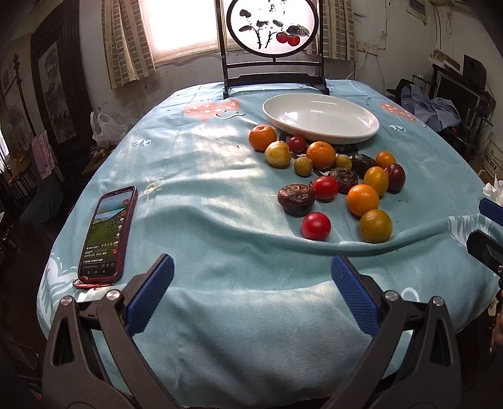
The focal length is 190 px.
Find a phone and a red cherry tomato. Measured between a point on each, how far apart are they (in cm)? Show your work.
Phone: at (103, 252), depth ~ 18.1 cm
Red cherry tomato: at (317, 226), depth ~ 17.7 cm
Gap in the image plane ~ 24.9 cm
Depth gap = 18.1 - 17.7 = 0.4 cm
Distance = sqrt(gap in the image plane**2 + depth gap**2) = sqrt(24.9**2 + 0.4**2) = 24.9 cm
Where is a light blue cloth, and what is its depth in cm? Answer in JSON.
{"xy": [252, 322], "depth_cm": 12.0}
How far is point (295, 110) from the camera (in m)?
0.423
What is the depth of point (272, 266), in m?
0.174
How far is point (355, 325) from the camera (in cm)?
10.7
